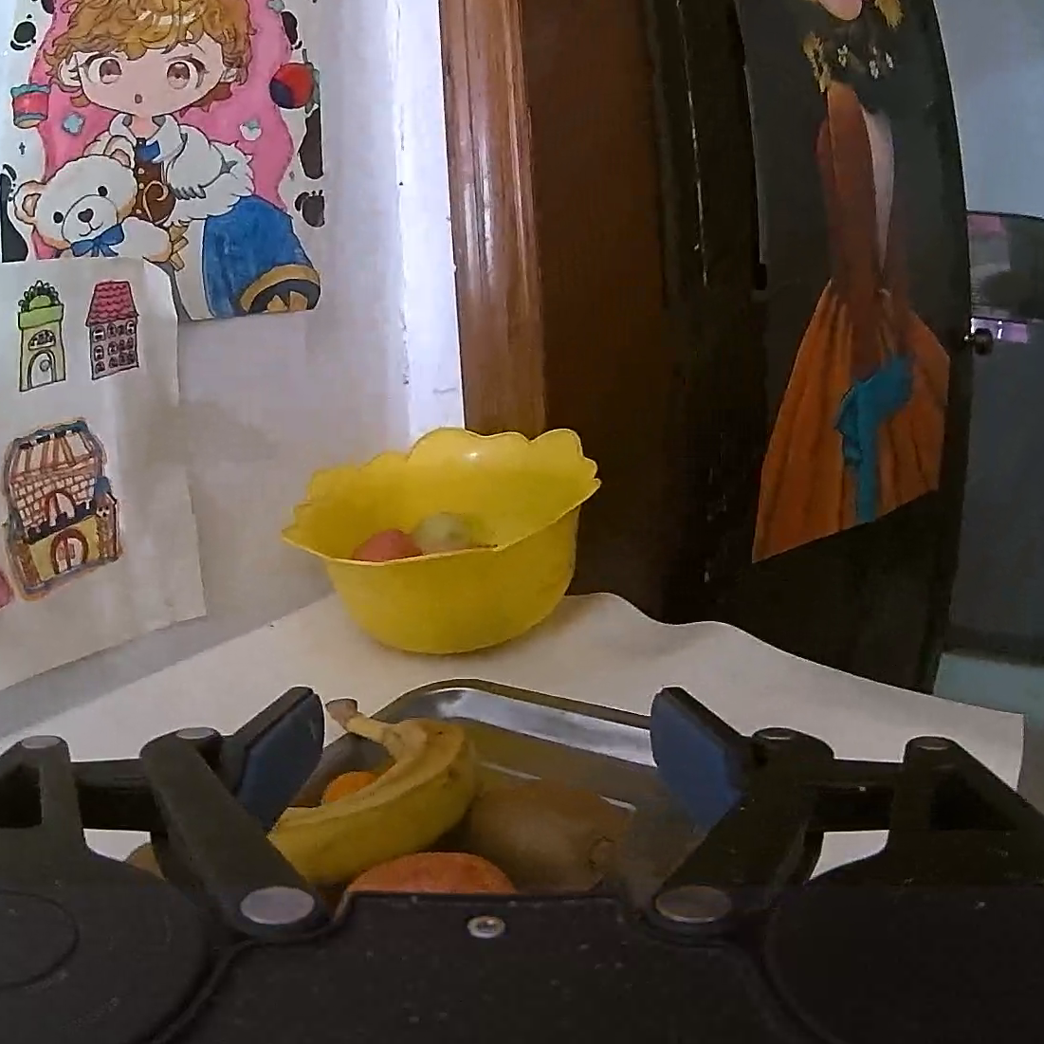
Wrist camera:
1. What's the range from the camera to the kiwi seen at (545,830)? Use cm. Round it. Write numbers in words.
twenty-five centimetres
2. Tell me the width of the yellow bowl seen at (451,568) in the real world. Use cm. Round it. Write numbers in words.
seventeen centimetres
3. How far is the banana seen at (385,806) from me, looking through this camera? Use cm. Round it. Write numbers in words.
twenty-four centimetres
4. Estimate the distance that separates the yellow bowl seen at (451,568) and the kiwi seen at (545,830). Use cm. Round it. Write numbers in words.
eighteen centimetres
